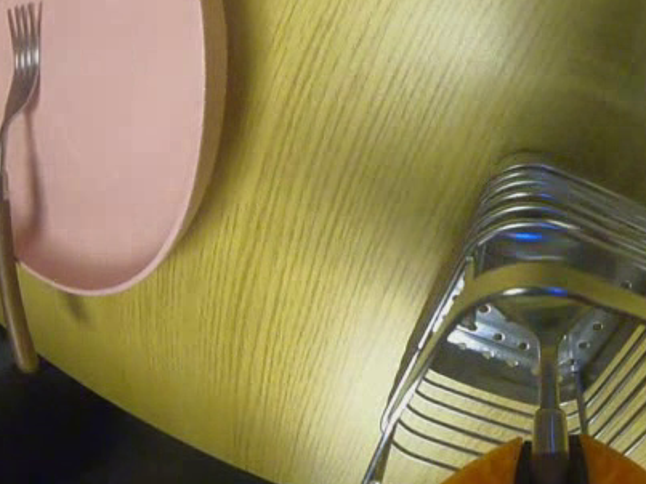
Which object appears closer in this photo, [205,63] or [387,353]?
[205,63]

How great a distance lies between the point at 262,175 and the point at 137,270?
0.283 feet

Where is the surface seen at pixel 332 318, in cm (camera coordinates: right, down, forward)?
(0.3, 3.7, 22.9)

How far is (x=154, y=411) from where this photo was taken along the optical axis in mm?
323

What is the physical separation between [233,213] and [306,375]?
0.312ft

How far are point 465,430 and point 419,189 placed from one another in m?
0.14

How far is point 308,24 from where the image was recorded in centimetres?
17.6

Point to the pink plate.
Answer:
[101,74]

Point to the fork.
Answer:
[4,229]

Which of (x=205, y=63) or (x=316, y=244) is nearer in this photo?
(x=205, y=63)

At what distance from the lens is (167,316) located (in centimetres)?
26.9

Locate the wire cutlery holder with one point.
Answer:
(568,346)

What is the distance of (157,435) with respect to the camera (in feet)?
1.20

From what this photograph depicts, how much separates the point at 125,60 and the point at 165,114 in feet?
0.12

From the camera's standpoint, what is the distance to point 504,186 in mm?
152

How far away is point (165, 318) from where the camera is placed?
270 mm

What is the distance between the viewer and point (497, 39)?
0.502ft

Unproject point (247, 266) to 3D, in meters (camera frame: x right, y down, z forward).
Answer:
(-0.034, 0.012, 0.233)

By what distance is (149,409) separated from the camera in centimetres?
32.4

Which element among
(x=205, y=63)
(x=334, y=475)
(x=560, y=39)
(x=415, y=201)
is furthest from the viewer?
(x=334, y=475)
